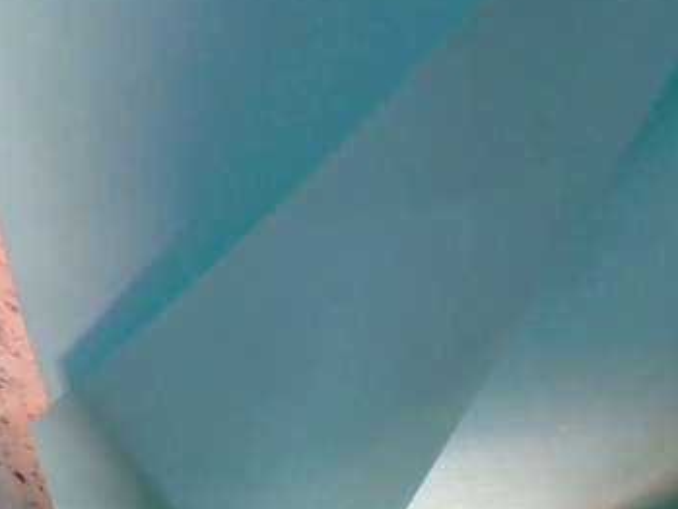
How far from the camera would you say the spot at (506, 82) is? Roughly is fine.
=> 6 cm
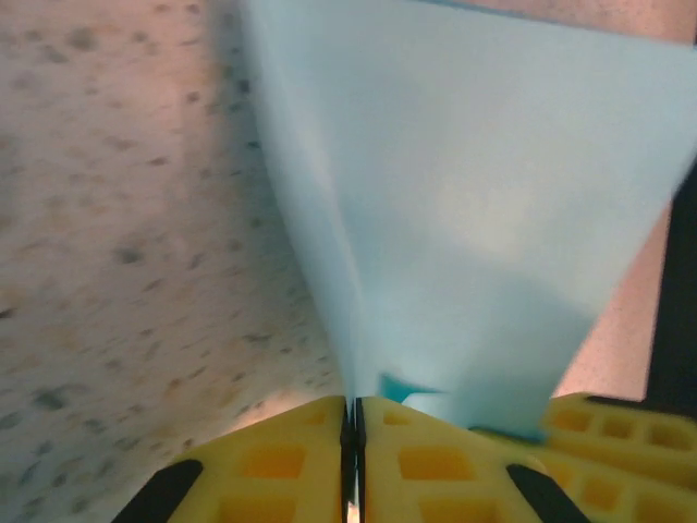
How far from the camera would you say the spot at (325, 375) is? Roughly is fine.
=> 11 cm
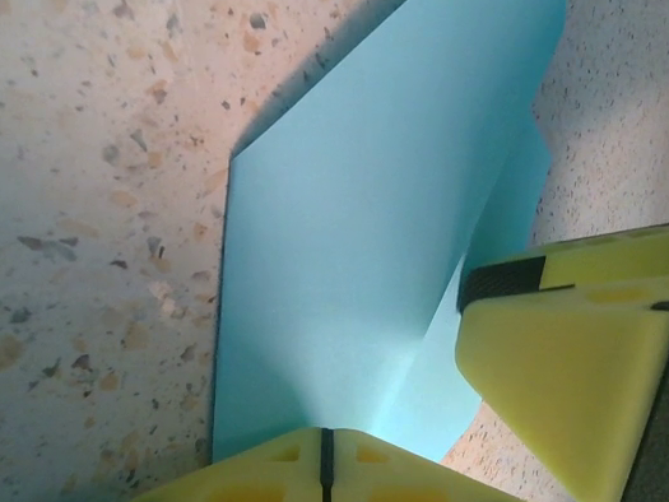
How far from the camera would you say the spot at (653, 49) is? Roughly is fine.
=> 27 cm
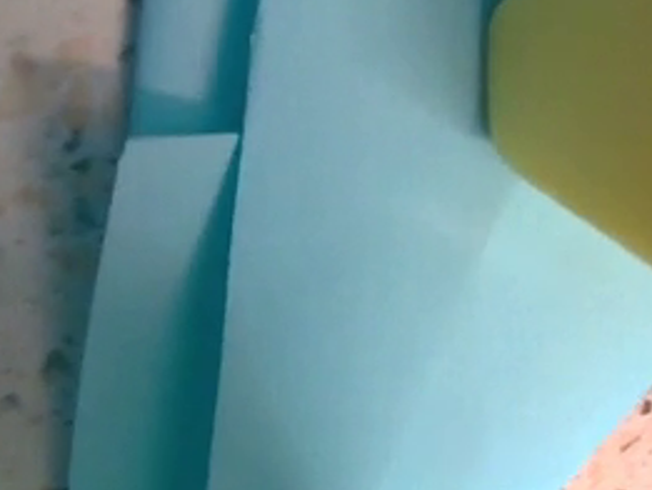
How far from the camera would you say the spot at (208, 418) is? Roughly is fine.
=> 8 cm
